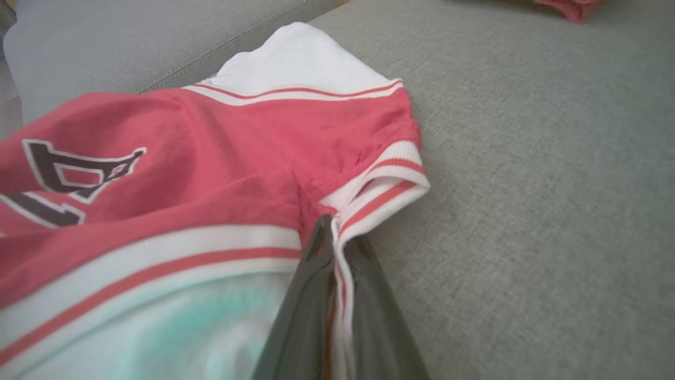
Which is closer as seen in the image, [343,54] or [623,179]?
[623,179]

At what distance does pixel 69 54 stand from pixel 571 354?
2.186 ft

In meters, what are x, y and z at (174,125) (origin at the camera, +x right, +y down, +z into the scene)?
(-0.091, -0.043, 0.142)

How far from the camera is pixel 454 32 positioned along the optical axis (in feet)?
0.655

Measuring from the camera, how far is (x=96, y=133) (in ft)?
0.449

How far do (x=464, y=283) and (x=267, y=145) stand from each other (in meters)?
0.112

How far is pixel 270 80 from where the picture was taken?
0.178 metres

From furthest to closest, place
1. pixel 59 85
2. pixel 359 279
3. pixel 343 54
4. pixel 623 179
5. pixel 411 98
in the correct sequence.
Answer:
pixel 59 85
pixel 343 54
pixel 411 98
pixel 623 179
pixel 359 279

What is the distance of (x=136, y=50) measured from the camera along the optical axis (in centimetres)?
36.0

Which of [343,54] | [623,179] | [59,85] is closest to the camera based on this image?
[623,179]

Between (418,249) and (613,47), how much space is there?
8.71 inches

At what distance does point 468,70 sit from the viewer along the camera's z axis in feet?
0.537

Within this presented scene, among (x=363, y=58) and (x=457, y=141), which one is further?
(x=363, y=58)

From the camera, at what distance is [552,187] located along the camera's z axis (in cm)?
10.8

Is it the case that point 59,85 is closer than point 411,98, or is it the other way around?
point 411,98

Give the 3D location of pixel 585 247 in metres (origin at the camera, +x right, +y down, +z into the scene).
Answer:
(0.093, 0.017, 0.094)

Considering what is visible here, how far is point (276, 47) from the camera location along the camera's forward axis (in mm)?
203

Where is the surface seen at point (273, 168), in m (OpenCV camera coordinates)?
(-0.032, -0.016, 0.128)

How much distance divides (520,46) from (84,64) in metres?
0.542

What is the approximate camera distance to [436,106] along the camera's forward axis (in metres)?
0.145

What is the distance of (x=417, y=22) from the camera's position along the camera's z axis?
0.221 meters

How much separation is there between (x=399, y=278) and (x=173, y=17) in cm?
53.7

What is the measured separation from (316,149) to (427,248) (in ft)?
0.231
